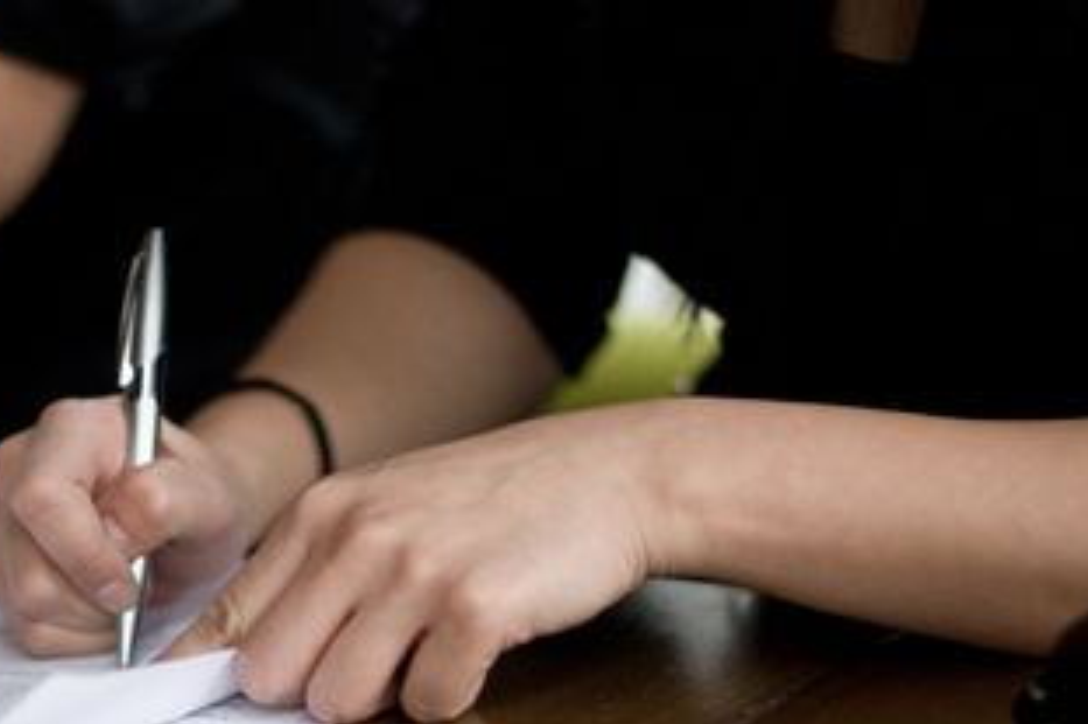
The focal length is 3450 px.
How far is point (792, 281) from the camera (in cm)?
122.4
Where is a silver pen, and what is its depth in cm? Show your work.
Position in the image: (141, 400)
Endpoints: (131, 666), (155, 229)
Size in the image = sqrt((155 - 131)^2 + (666 - 229)^2) = 438 px
Physical size ≈ 13.8 cm
Distance from the camera = focal length * physical size / size in the image = 3450 * 13.8 / 438 = 108.7 cm
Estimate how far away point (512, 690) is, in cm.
104.4
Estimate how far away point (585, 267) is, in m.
1.328
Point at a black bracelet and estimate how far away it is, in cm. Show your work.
Position in the image: (302, 410)
Endpoints: (236, 379), (334, 452)
Size in the image = sqrt((334 - 236)^2 + (452 - 379)^2) = 122 px
Physical size ≈ 4.4 cm
Distance from the camera = focal length * physical size / size in the image = 3450 * 4.4 / 122 = 124.4 cm
